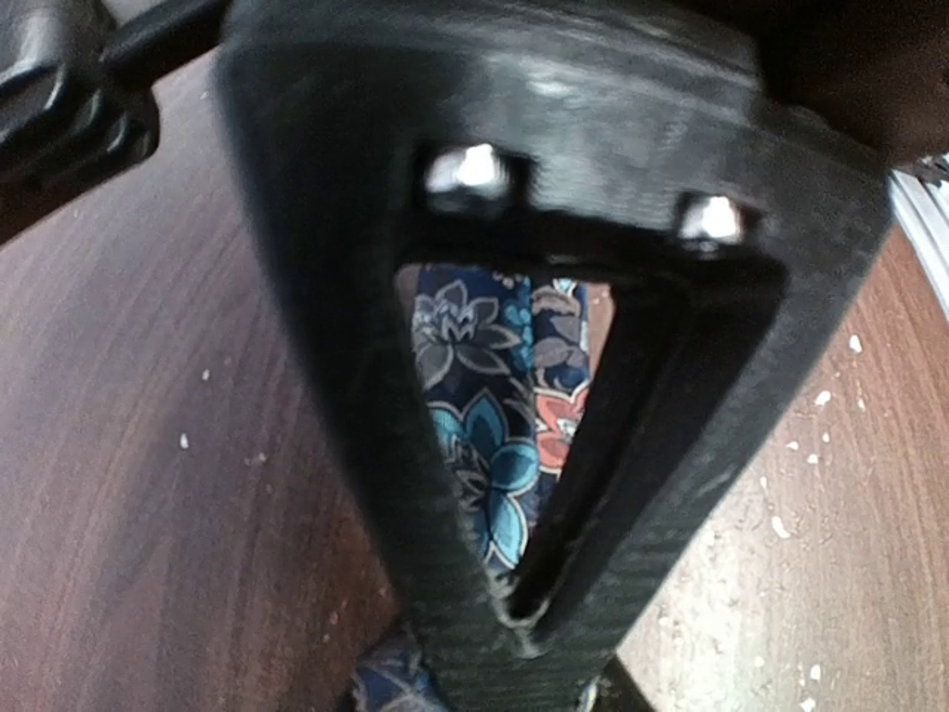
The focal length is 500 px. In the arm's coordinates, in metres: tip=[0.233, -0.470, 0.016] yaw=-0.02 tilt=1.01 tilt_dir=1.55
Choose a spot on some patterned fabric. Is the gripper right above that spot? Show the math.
Patterned fabric: pixel (498, 340)
Spot straight below the gripper: (492, 629)
Error right in the image: about 0.001 m
Error up in the image: about 0.066 m
Image right, in the arm's axes = (cos(yaw), sin(yaw)) = (cos(-0.02), sin(-0.02)) = (1.000, -0.020)
Image up, in the arm's axes = (-sin(yaw), cos(yaw)) = (0.020, 1.000)
Move = error right * image right + error up * image up = 0.001 * (1.000, -0.020) + 0.066 * (0.020, 1.000) = (0.002, 0.066) m
New position = tip + move = (0.233, -0.470) + (0.002, 0.066) = (0.235, -0.404) m
Distance to move = sqrt(0.002^2 + 0.066^2) = 0.066 m
Lined up (within 0.02 m)? 0.066 >= 0.02, so no
